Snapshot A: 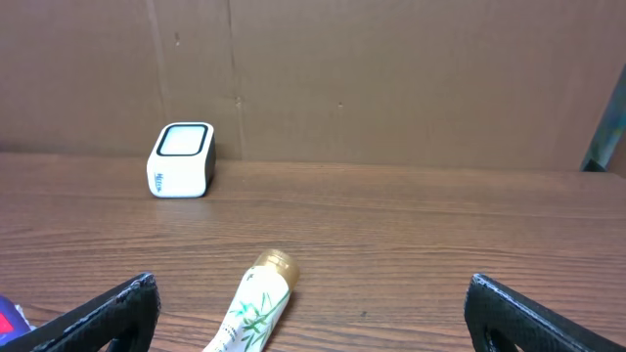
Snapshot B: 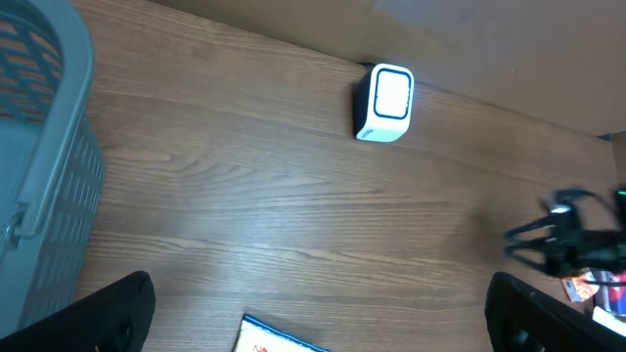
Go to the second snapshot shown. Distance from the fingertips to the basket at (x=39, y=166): 204 mm.
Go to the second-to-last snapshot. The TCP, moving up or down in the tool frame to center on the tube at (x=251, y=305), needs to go 133 mm down.
